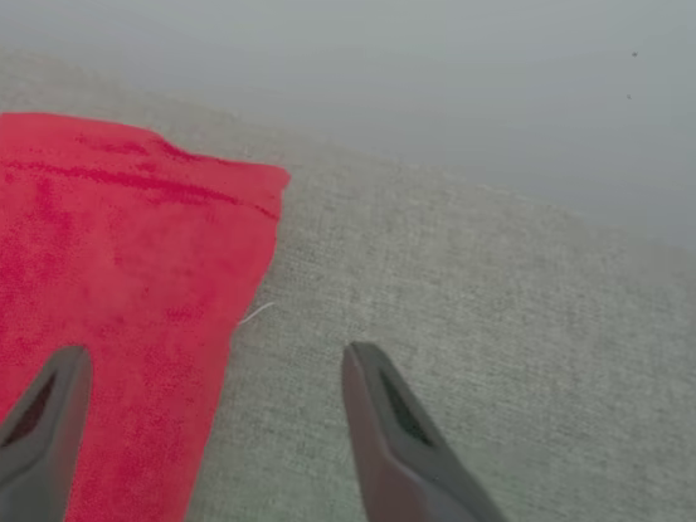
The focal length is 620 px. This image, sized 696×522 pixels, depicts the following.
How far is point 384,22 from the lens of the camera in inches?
12.58

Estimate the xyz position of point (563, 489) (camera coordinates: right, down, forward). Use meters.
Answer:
(0.058, 0.063, 0.190)

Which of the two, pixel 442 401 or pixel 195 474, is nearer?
pixel 195 474

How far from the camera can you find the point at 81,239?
18.2 cm

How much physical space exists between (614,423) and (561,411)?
1.6cm

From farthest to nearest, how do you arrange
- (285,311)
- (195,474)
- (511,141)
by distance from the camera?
1. (511,141)
2. (285,311)
3. (195,474)

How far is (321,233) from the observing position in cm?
21.3

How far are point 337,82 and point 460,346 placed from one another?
0.202m

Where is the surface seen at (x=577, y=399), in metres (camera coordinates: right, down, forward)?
(0.067, 0.042, 0.207)

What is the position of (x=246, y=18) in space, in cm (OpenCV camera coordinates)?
(-5.2, -12.8, 32.3)

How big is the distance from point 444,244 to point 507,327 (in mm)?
34

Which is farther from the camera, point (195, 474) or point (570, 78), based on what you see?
point (570, 78)

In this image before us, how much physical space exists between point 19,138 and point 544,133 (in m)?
0.283

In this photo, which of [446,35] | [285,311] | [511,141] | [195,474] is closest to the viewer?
[195,474]

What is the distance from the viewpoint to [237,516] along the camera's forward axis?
157mm

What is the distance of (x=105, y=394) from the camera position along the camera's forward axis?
0.159 meters

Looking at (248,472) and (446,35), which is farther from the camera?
(446,35)

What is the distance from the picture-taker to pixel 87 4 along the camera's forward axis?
322 millimetres

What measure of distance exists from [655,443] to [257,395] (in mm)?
119

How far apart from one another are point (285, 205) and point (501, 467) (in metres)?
0.102

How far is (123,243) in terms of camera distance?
0.185m

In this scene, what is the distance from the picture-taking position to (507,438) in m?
0.192

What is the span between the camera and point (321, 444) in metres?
0.173
